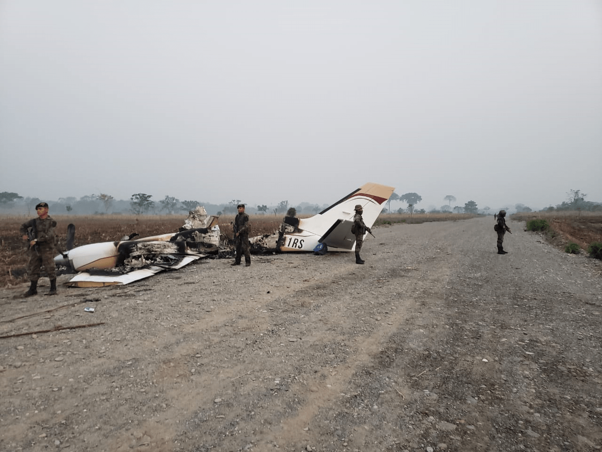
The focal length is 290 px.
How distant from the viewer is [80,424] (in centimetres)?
261

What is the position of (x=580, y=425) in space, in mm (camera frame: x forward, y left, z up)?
(2637, -2511, -1796)

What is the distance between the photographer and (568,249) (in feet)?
41.5

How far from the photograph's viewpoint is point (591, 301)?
6121mm

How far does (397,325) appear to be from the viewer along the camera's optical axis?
4871 mm

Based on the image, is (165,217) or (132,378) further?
(165,217)

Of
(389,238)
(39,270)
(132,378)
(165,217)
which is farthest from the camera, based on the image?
(165,217)

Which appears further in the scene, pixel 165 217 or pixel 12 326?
pixel 165 217

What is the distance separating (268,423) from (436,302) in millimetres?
4609

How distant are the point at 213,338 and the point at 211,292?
245 cm

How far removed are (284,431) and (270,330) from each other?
2.10m

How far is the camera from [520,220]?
53812 mm

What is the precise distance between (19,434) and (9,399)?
724 mm

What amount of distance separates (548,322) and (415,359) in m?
3.00

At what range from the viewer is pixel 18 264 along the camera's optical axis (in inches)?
410

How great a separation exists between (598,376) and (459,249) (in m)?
10.9

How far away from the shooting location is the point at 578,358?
12.5 ft

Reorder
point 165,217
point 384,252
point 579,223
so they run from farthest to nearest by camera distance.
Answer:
point 165,217 → point 579,223 → point 384,252

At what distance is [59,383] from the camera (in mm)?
3217

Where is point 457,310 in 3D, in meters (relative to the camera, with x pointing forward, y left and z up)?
(5.57, -2.98, -1.61)

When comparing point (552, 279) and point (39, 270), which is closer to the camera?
point (39, 270)

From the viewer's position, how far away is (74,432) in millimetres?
2520

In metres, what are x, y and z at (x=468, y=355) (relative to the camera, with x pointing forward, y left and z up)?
(3.90, -2.22, -1.72)
